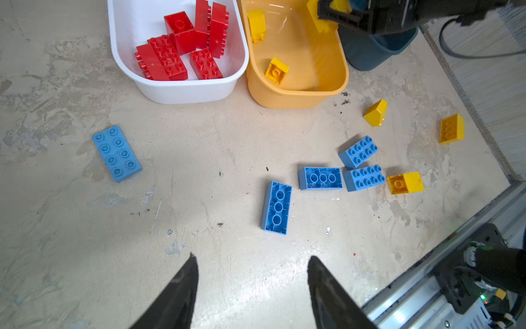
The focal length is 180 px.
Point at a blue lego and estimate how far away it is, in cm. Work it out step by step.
Pixel: (110, 141)
Endpoints: (104, 130), (129, 176)
Size in pixels = sqrt((129 - 104)^2 + (176 - 130)^2) = 52 px
True size: about 6.6 cm
Distance from the camera = focal length * true size / size in pixels = 180 * 6.6 / 52 = 22.8 cm
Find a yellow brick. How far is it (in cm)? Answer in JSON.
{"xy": [452, 125], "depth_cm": 40.1}
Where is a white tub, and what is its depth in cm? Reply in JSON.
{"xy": [136, 16], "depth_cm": 29.3}
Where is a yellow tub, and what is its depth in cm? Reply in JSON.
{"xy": [309, 50], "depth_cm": 36.6}
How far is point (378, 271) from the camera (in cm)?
29.2
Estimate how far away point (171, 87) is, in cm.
21.6
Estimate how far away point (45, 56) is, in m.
0.249
